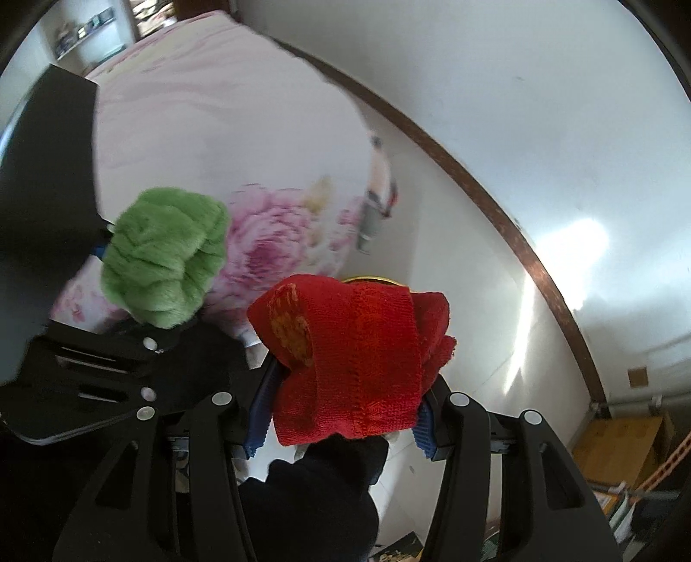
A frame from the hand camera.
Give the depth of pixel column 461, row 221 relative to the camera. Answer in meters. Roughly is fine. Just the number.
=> 0.86
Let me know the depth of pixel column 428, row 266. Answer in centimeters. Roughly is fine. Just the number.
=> 80
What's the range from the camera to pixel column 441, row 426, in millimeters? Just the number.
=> 69
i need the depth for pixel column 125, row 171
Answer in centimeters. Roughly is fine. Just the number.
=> 20
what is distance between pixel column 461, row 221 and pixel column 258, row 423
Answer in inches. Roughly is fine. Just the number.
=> 37
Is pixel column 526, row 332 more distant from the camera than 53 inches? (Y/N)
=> N
